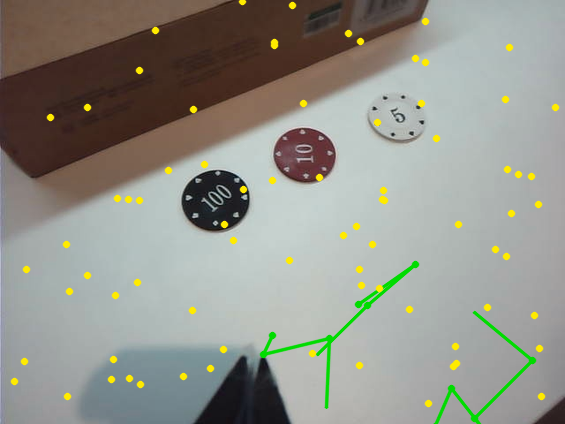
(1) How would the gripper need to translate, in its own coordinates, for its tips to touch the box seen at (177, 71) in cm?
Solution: left by 5.5 centimetres, then up by 3.9 centimetres, then forward by 17.0 centimetres
